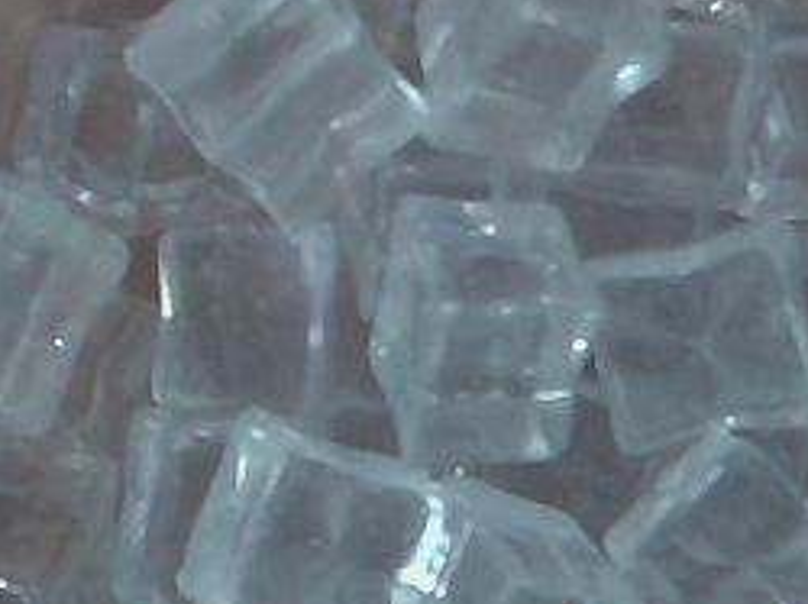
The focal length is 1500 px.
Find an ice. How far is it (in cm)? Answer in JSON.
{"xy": [518, 434], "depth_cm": 16.7}
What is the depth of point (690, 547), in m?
0.164
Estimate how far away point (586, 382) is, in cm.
16.9
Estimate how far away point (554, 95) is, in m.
0.166
